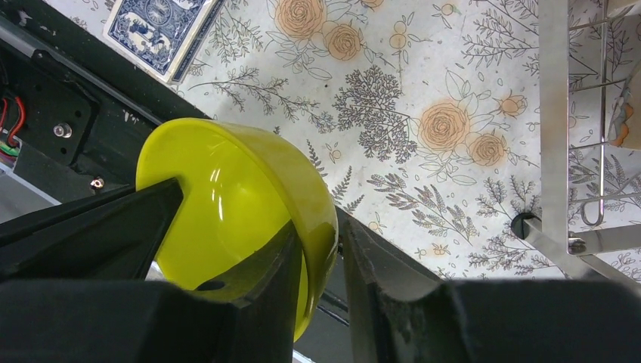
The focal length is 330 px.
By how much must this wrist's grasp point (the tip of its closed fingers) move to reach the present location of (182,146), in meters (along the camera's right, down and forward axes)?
(-0.070, -0.038, 0.013)

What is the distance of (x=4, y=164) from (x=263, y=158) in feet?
1.16

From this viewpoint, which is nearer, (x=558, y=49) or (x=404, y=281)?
(x=404, y=281)

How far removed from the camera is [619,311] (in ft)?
0.10

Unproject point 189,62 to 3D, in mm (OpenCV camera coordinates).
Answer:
(-112, -103, 271)

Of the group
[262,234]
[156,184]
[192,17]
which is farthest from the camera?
[192,17]

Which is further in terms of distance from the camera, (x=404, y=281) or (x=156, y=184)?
(x=156, y=184)

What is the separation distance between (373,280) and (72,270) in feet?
0.46

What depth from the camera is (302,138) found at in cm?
28.2

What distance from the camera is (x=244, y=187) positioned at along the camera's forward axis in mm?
190

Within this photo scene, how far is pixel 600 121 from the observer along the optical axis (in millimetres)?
248

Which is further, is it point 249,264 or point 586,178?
point 586,178

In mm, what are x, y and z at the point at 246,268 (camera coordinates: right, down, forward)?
(-21, 23, 89)

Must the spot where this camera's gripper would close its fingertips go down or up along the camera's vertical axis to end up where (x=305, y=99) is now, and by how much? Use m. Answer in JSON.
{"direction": "up", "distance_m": 0.090}

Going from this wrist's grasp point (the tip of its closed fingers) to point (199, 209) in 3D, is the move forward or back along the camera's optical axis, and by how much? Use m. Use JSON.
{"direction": "forward", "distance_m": 0.040}

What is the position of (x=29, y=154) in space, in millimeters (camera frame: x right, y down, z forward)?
(-283, -30, 311)

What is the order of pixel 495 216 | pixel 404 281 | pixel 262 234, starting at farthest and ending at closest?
1. pixel 495 216
2. pixel 262 234
3. pixel 404 281

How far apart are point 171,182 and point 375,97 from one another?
6.71 inches

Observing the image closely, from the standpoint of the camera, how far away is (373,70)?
0.26 metres

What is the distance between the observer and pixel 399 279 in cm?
8.0

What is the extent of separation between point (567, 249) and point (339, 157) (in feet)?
0.57

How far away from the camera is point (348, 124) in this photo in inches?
10.82

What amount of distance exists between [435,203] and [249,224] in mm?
169

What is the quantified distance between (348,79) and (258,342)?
23.7 centimetres

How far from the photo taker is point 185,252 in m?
0.18

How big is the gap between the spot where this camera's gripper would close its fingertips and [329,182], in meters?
0.14

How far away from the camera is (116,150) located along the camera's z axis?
30.2cm
